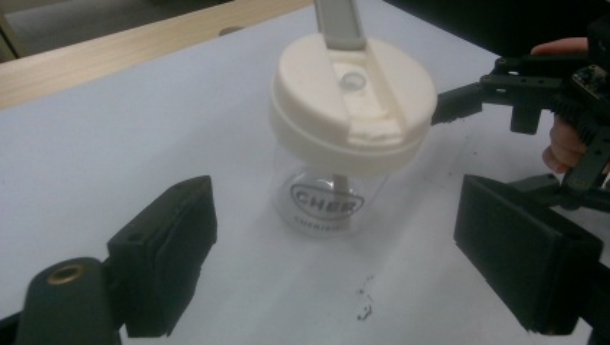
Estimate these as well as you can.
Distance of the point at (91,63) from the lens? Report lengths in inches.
13.3 inches
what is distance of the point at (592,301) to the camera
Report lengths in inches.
2.4 inches
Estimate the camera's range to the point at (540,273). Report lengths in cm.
6.5 centimeters
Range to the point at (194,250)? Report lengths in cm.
8.1 centimeters
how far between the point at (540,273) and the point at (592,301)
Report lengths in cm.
0.9 centimeters
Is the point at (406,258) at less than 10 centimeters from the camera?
no
